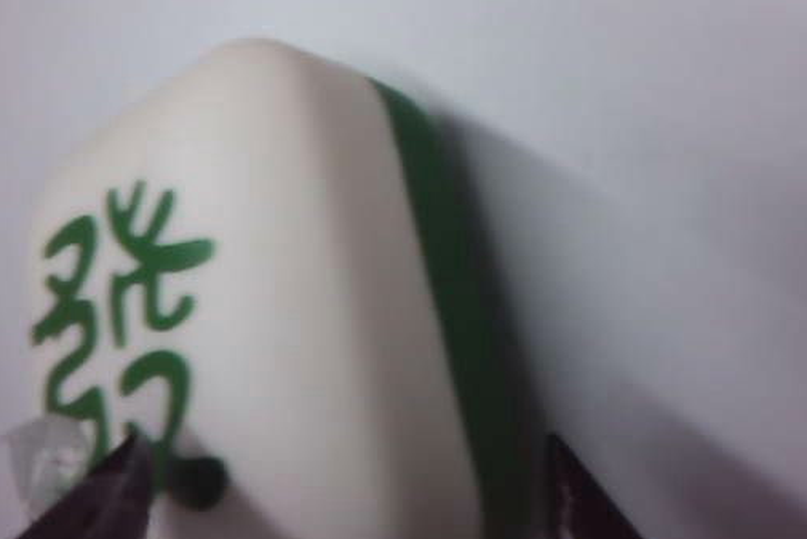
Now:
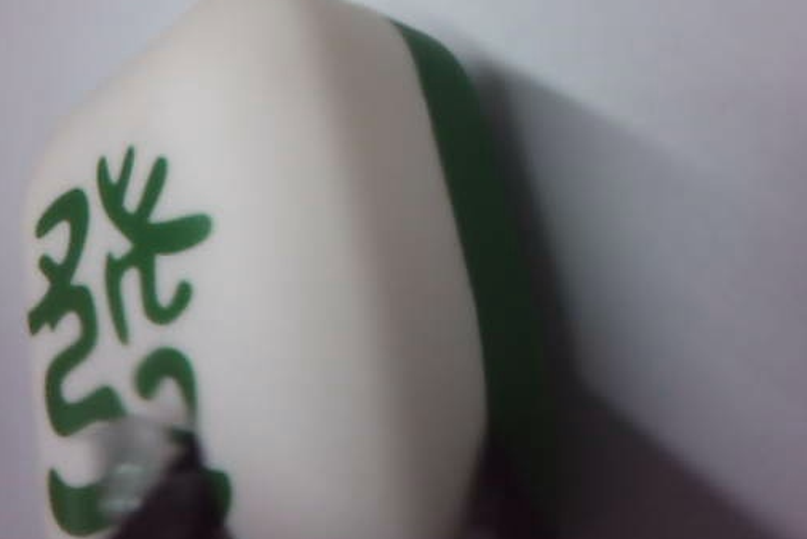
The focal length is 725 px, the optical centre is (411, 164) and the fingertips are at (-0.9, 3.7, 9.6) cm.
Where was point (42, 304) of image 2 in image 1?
[46, 318]
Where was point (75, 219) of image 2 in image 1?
[84, 243]
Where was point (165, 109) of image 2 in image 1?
[171, 148]
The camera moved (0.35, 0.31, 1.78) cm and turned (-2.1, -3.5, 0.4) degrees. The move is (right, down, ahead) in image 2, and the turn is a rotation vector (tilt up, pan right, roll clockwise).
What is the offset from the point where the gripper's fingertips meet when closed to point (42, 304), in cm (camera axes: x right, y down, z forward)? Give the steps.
Match in image 1: (46, 318)
Lens distortion: small
With the camera's turn undone = (46, 318) rotated by (2.1, 3.5, -0.4) degrees = (103, 289)
Parallax in x = 103 - 42 = 61 px
Pixels from centre = 103 - 411 = -308 px
Depth = (focal length * move right - pixels from centre * move ahead) / parallax = (725 * 0.35 - (-308) * 1.78) / 61 = (253.75 - (-548.24)) / 61 = 801.99 / 61 = 13.1 cm
Right of the camera = (x - centre x) * depth / focal length = (42 - 411) * 13.1 / 725 = -6.7 cm
Down from the camera = (y - centre y) * depth / focal length = (304 - 164) * 13.1 / 725 = 2.5 cm
From the fingertips = (right, down, depth) - fingertips = (-6.7, 2.5, 13.1) - (-0.9, 3.7, 9.6) = (-5.8, -1.2, 3.5) cm
Between the fingers? no
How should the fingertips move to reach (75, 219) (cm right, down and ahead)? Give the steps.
Match in image 1: (84, 243)
Lens distortion: small
With the camera's turn undone = (84, 243) rotated by (2.1, 3.5, -0.4) degrees = (137, 217)
Parallax in x = 137 - 75 = 62 px
Pixels from centre = 137 - 411 = -274 px
Depth = (focal length * move right - pixels from centre * move ahead) / parallax = (725 * 0.35 - (-274) * 1.78) / 62 = (253.75 - (-487.72)) / 62 = 741.47 / 62 = 12.0 cm
Right of the camera = (x - centre x) * depth / focal length = (75 - 411) * 12.0 / 725 = -5.6 cm
Down from the camera = (y - centre y) * depth / focal length = (219 - 164) * 12.0 / 725 = 0.9 cm
From the fingertips = (right, down, depth) - fingertips = (-5.6, 0.9, 12.0) - (-0.9, 3.7, 9.6) = (-4.7, -2.8, 2.4) cm
Between the fingers? no
